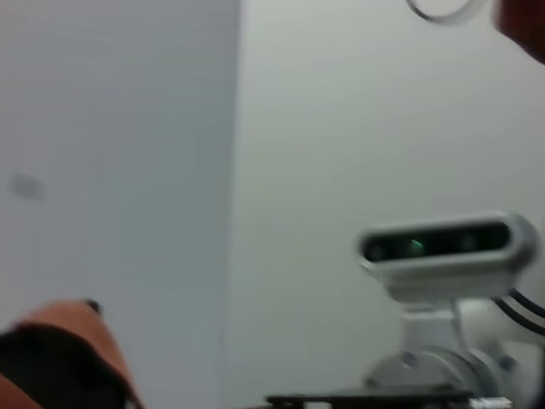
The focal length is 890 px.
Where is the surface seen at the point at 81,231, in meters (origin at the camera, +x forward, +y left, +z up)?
(0.815, 0.175, -0.025)

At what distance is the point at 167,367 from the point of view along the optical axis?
2.672 ft

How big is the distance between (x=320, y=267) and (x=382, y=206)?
0.177 meters

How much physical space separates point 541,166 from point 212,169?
121.5cm

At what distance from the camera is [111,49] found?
2.709 feet

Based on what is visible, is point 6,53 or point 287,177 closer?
point 6,53

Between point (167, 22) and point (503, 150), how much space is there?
119.0 cm

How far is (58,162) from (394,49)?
118.6 cm

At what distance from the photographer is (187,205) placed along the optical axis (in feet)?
2.696

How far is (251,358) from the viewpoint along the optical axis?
1849 mm

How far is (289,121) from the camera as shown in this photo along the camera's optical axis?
186.3 centimetres

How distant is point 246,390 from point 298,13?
0.788 meters

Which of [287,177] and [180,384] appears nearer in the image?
[180,384]

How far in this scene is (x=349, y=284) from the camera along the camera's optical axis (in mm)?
1873

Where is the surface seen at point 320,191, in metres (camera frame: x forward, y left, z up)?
(1.861, -0.098, 0.026)

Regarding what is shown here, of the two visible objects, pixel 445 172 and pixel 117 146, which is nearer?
pixel 117 146

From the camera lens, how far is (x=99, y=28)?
82.6cm

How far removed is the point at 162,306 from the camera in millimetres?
816

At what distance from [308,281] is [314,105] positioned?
36.7cm

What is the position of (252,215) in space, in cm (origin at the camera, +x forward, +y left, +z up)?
(185.6, 4.1, -2.3)

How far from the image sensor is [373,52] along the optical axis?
1.878 meters
